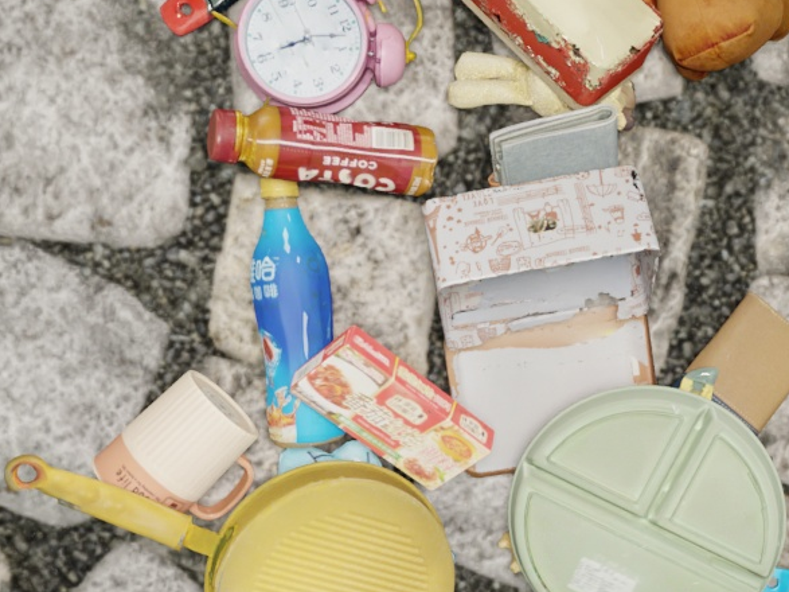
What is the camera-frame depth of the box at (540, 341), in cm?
101.7
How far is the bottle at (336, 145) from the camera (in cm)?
97.7
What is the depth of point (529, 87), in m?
0.985
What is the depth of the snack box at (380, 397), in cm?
98.0
